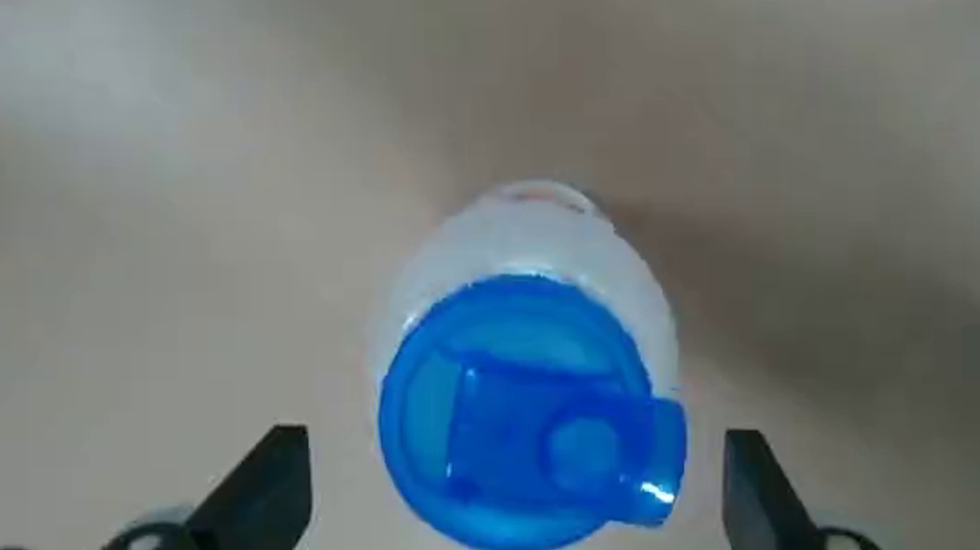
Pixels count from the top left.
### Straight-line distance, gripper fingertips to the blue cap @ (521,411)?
0.014 meters

